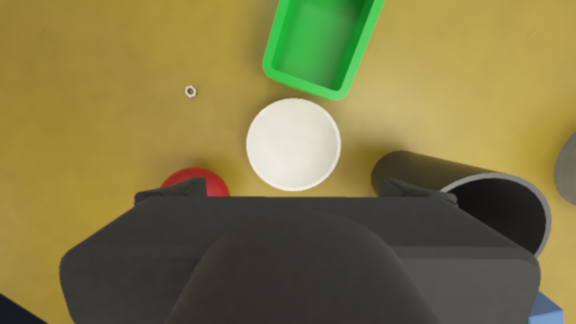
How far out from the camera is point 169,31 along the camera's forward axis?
21.0 cm

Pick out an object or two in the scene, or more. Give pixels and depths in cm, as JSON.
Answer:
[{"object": "nut", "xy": [188, 91], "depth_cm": 22.2}, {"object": "tray", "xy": [319, 44], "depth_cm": 20.7}, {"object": "bowl", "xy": [293, 144], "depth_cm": 23.2}]

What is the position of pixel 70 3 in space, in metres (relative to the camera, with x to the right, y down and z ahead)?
(-0.196, -0.143, 0.205)

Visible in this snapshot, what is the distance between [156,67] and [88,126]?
9.8cm

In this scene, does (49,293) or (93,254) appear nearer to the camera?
(93,254)

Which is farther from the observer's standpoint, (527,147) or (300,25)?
(527,147)

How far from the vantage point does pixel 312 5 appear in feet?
0.65

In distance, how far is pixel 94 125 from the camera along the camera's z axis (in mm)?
236

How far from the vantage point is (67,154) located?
0.24 m

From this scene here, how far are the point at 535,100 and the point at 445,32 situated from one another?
0.371 feet

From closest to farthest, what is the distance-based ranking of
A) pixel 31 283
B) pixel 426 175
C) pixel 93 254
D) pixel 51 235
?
pixel 93 254, pixel 426 175, pixel 51 235, pixel 31 283

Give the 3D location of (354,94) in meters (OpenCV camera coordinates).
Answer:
(0.064, -0.066, 0.221)

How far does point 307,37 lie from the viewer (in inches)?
8.09

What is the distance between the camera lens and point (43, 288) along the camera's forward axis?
0.971 ft

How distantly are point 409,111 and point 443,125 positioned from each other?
38 mm

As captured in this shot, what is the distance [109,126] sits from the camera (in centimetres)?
23.5

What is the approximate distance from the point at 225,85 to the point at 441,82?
0.678ft

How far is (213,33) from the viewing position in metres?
0.21
